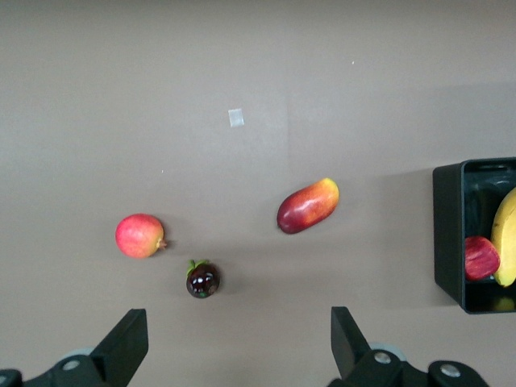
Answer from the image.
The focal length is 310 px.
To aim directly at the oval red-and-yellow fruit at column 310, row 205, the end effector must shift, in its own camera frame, up.
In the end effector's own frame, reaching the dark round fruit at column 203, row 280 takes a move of 8.8 cm to the left, 11.2 cm down and 36.0 cm forward.
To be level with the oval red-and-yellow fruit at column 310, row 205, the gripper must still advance 35.4 cm.
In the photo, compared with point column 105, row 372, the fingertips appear higher.
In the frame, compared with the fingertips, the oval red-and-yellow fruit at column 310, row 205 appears higher.
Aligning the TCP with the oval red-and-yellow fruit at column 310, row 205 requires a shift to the right.
